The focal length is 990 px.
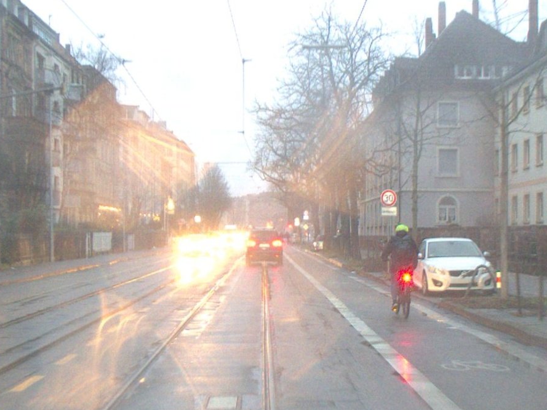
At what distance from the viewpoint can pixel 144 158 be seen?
68658 millimetres

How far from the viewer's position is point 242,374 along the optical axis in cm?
1146

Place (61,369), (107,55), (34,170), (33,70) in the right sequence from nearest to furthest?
(61,369) → (34,170) → (107,55) → (33,70)

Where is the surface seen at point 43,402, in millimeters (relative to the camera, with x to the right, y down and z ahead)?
(-2196, 1806, 9500)

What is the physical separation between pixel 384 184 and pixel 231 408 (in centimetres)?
2825

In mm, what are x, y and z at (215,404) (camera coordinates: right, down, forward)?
(-549, 1808, 9407)

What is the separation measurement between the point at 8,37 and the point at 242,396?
5965 centimetres

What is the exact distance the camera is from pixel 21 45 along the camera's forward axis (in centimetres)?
6903

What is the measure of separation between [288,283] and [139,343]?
22228 mm

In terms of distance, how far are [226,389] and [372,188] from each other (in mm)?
27228

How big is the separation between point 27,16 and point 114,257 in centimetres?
1770

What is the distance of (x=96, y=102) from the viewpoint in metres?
70.4

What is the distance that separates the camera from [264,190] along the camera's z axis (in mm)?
37428

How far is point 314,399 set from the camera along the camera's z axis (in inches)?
379

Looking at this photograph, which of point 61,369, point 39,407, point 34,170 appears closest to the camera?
point 39,407

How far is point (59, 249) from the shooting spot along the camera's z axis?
52975 millimetres

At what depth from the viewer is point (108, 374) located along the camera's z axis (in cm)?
1149

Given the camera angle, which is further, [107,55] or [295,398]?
[107,55]

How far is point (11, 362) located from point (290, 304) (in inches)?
981

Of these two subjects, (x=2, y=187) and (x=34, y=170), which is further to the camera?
(x=2, y=187)

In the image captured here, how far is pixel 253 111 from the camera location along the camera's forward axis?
2269 inches

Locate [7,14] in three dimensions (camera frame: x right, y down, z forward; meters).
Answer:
(-17.70, -12.10, 66.72)

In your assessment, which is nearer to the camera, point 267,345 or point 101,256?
point 267,345
